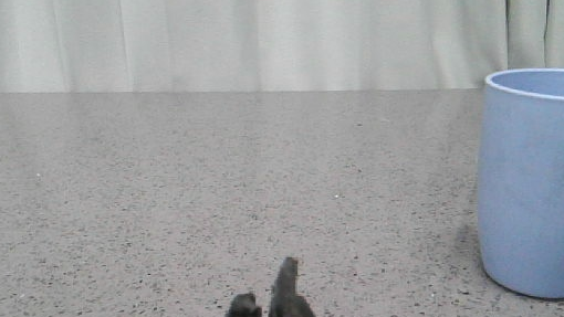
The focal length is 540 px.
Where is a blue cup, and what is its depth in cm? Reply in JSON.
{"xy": [550, 181], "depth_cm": 24.7}
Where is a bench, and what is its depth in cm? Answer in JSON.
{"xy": [143, 214], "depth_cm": 38.5}
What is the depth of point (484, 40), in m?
0.737
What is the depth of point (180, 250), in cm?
33.5
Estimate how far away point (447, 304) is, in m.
0.277
